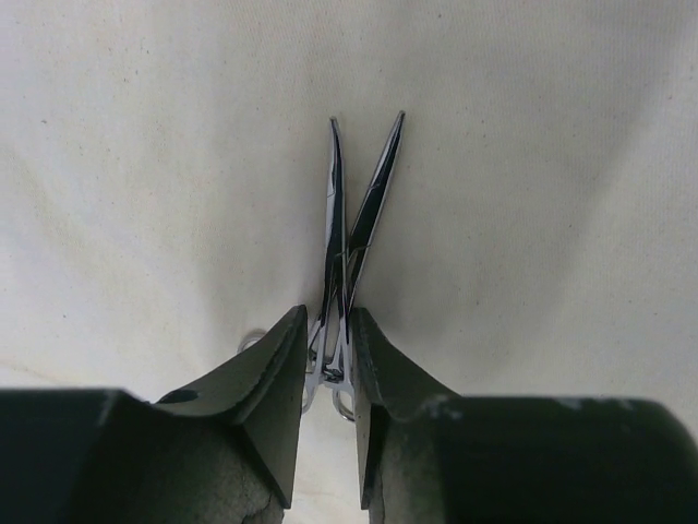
est. distance the spot at (28, 344) to the scissors at (347, 268) - 184 mm.
the spot at (369, 126) / the spot at (660, 257) distance - 82 mm.
the spot at (197, 238)–the spot at (447, 37) distance - 99 mm.
